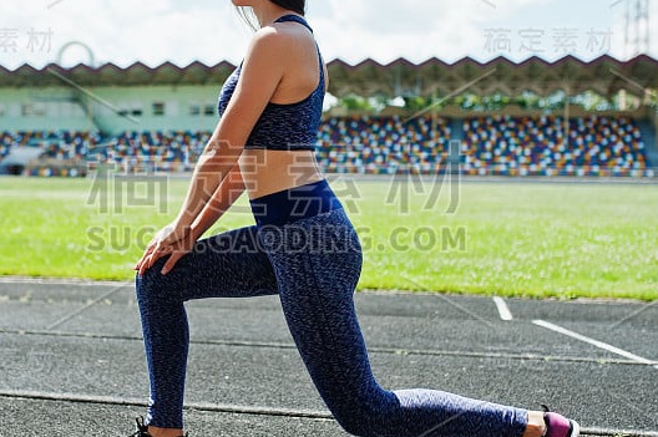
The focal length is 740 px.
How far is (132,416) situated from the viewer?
3.48 meters

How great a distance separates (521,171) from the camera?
153ft

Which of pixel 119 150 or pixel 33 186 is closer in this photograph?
pixel 33 186

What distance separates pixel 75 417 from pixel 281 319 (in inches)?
104

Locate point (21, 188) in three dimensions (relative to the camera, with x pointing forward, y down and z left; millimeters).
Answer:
(29445, -1210, 12491)

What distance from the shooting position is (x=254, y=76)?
2255mm

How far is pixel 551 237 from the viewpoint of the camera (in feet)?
42.8

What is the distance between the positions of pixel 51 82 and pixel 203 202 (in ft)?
170

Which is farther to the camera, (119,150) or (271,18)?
(119,150)

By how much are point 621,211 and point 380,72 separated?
2806 centimetres

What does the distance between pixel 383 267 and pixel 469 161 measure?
129 ft

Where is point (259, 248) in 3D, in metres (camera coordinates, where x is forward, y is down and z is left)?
(2.64, 0.11, 0.25)

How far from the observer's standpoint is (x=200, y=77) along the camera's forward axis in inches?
1934

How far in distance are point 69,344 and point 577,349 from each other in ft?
11.3

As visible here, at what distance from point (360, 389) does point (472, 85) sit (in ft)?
163

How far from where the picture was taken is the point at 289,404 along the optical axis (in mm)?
3748

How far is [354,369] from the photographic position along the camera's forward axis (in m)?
2.46

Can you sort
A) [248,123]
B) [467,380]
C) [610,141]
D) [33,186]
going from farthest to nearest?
[610,141] > [33,186] > [467,380] > [248,123]

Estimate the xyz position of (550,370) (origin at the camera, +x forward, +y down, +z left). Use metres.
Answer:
(4.62, 0.91, -1.32)

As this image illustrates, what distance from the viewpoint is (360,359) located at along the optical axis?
247 cm

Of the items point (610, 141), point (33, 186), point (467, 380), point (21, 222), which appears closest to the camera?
point (467, 380)

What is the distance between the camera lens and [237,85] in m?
2.34

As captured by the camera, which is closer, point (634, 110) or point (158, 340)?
point (158, 340)
